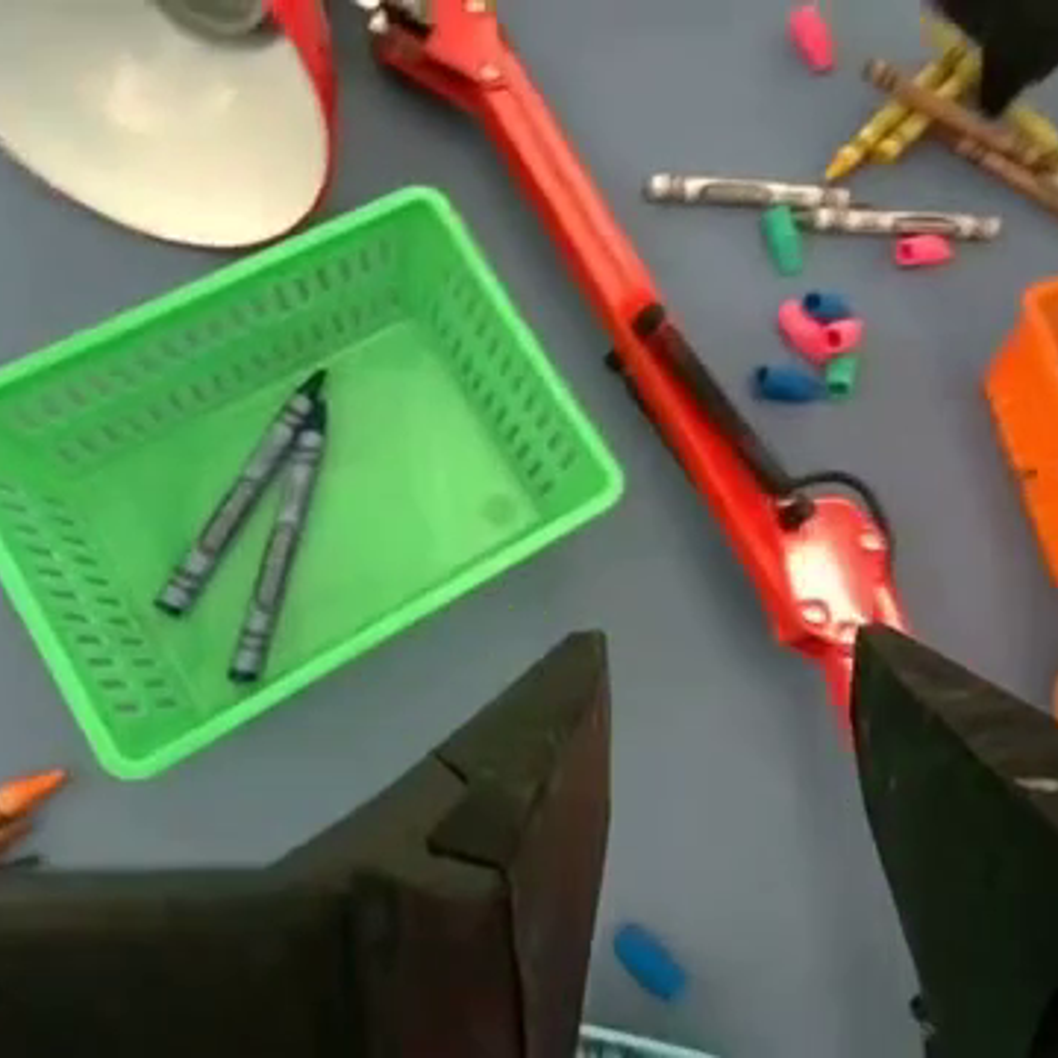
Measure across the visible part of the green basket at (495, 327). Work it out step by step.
Actual size ≈ 15.0 cm
Edges: (13, 604), (521, 320)
Size in pixels = √((521 − 13)² + (604 − 320)²) = 582 px
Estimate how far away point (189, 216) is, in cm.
31.7
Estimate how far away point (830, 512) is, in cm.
31.1
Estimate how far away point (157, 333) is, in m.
0.264
